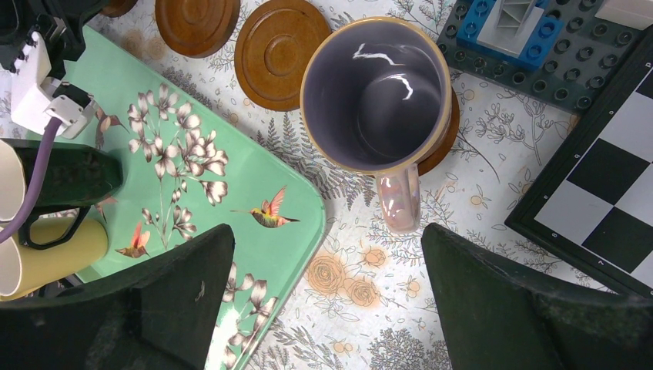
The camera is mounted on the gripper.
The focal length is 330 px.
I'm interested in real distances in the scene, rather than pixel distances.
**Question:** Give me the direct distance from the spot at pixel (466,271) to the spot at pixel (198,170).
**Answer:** 0.346 metres.

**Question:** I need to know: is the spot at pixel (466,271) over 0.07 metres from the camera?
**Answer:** Yes.

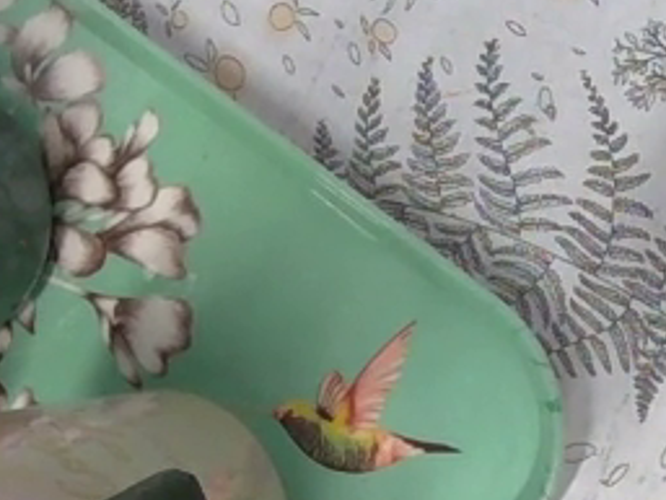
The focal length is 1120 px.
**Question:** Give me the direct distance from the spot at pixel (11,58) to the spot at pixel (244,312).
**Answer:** 0.117 metres.

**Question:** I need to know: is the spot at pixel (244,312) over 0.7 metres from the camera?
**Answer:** No.

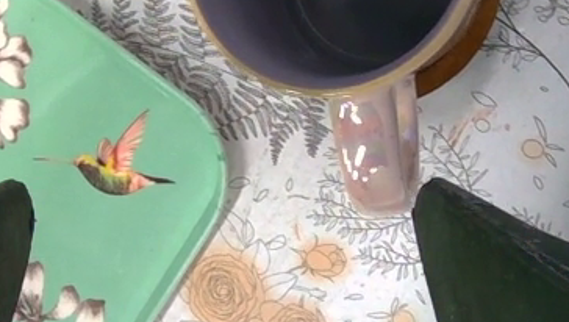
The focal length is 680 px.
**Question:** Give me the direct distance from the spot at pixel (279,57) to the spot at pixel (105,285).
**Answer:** 0.198 metres.

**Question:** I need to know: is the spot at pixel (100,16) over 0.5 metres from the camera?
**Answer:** No.

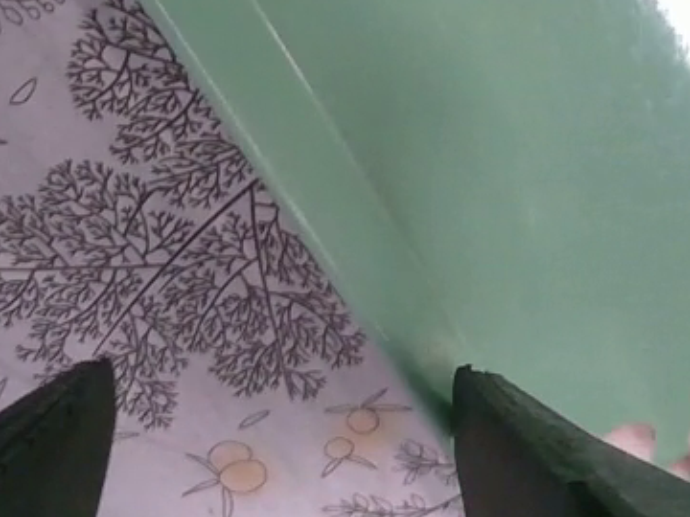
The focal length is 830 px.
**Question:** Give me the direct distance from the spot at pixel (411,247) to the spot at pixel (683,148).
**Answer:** 0.049 metres.

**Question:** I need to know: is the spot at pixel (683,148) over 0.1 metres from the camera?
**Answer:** Yes.

